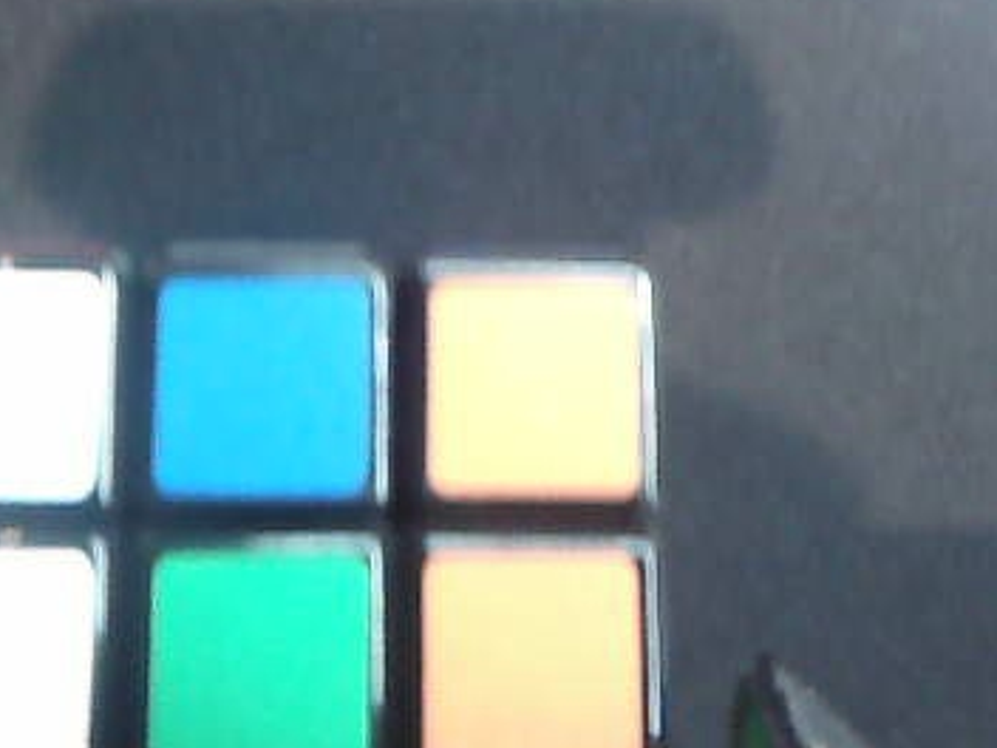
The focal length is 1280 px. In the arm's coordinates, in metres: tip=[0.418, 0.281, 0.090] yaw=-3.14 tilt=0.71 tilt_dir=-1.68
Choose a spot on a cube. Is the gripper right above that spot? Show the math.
Cube: pixel (264, 551)
Going straight down, the gripper lands at: (272, 704)
Error right in the picture ≈ -0.001 m
Error up in the picture ≈ 0.012 m
Picture right, in the arm's axes = (cos(yaw), sin(yaw)) = (cos(-3.14), sin(-3.14)) = (-1.000, -0.002)
Picture up, in the arm's axes = (-sin(yaw), cos(yaw)) = (0.002, -1.000)
Move = error right · picture right + error up · picture up = -0.001 · (-1.000, -0.002) + 0.012 · (0.002, -1.000) = (0.001, -0.012) m
Goal = tip + move = (0.418, 0.281) + (0.001, -0.012) = (0.419, 0.269) m
Distance to move = √(0.001² + (-0.012)²) = 0.012 m
Lined up (within 0.02 m)? 0.012 < 0.02, so yes
